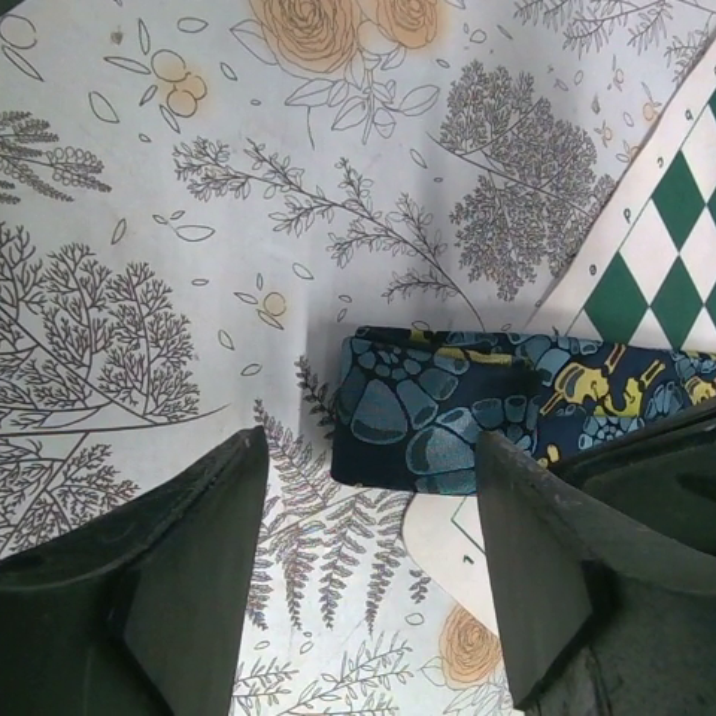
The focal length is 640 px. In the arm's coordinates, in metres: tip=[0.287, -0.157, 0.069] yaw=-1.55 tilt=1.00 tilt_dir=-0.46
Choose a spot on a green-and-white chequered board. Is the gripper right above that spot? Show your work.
Green-and-white chequered board: pixel (697, 275)
Going straight down, the gripper lands at: (256, 419)
Gap right in the image ≈ 0.250 m
Gap up in the image ≈ 0.062 m
Image right, in the arm's axes = (cos(yaw), sin(yaw)) = (cos(-1.55), sin(-1.55)) = (0.021, -1.000)
Image up, in the arm's axes = (-sin(yaw), cos(yaw)) = (1.000, 0.021)
Move = gap right · image right + gap up · image up = 0.250 · (0.021, -1.000) + 0.062 · (1.000, 0.021) = (0.067, -0.249) m
Target = tip + move = (0.287, -0.157) + (0.067, -0.249) = (0.354, -0.406) m
Length of the move = √(0.067² + (-0.249)²) = 0.258 m
Lined up (within 0.02 m)? 0.258 ≥ 0.02, so no
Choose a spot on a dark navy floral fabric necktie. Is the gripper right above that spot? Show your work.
Dark navy floral fabric necktie: pixel (561, 391)
Going straight down, the gripper lands at: (256, 419)
Gap right in the image ≈ 0.126 m
Gap up in the image ≈ 0.005 m
Image right, in the arm's axes = (cos(yaw), sin(yaw)) = (cos(-1.55), sin(-1.55)) = (0.021, -1.000)
Image up, in the arm's axes = (-sin(yaw), cos(yaw)) = (1.000, 0.021)
Move = gap right · image right + gap up · image up = 0.126 · (0.021, -1.000) + 0.005 · (1.000, 0.021) = (0.008, -0.126) m
Target = tip + move = (0.287, -0.157) + (0.008, -0.126) = (0.295, -0.283) m
Length of the move = √(0.008² + (-0.126)²) = 0.126 m
Lined up (within 0.02 m)? 0.126 ≥ 0.02, so no
